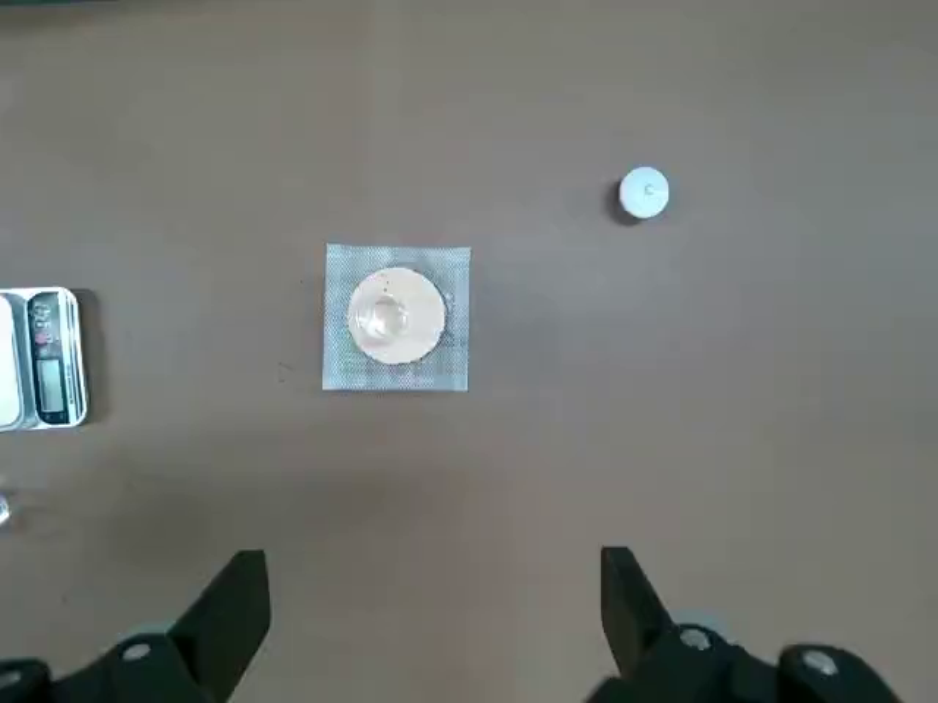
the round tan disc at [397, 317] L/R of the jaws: Left
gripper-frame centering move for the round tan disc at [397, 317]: Left 2.2 inches / up 1.9 inches
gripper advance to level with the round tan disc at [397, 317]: 13.4 inches
